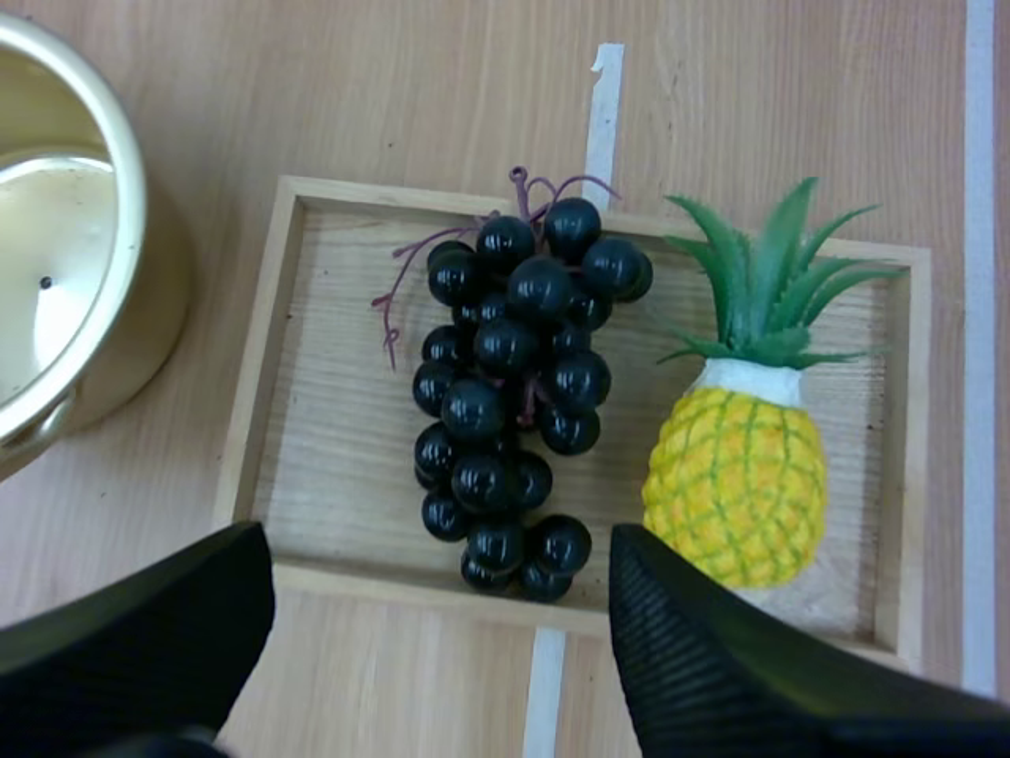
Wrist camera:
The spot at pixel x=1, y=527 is 0 centimetres above the table.
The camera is 26 centimetres above the table.
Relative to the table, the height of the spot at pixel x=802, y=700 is 19 centimetres.
